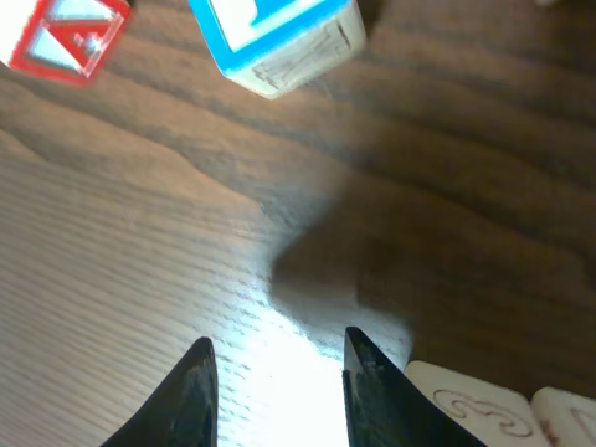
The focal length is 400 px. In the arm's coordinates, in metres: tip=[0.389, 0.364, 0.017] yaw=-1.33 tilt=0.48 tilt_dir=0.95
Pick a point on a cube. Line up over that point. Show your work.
Cube: pixel (278, 41)
Where the gripper would land: (294, 335)
Offset right in the picture ≈ 0.006 m (as if seen from straight overhead; perspective puts the point's pixel left of the landing spot)
Offset up in the picture ≈ 0.071 m
Picture right, in the arm's axes = (cos(yaw), sin(yaw)) = (cos(-1.33), sin(-1.33)) = (0.238, -0.971)
Picture up, in the arm's axes = (-sin(yaw), cos(yaw)) = (0.971, 0.238)
Move = offset right · picture right + offset up · picture up = 0.006 · (0.238, -0.971) + 0.071 · (0.971, 0.238) = (0.070, 0.011) m
New position = tip + move = (0.389, 0.364) + (0.070, 0.011) = (0.459, 0.375) m
Length of the move = √(0.070² + 0.011²) = 0.071 m
Lined up before the move (within 0.02 m)? 0.071 ≥ 0.02, so no
